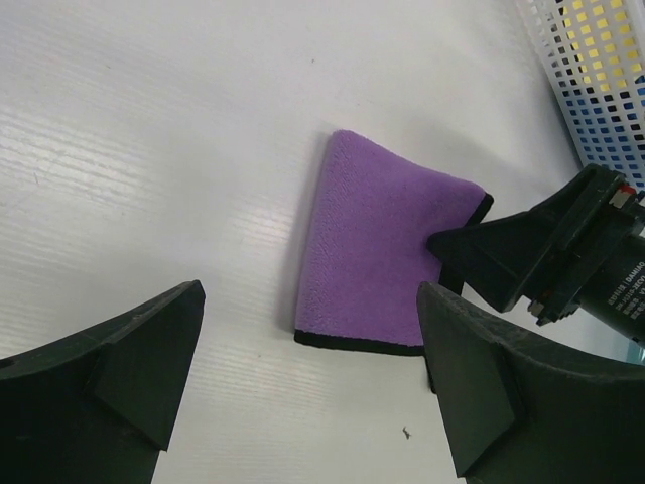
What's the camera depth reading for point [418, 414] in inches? 12.8
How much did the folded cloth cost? Can't tell from the photo.
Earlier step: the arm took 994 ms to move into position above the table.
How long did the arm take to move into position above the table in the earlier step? It took 994 ms.
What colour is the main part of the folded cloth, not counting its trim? The main part of the cloth is purple.
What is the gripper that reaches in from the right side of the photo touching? It is touching the edge of a folded cloth.
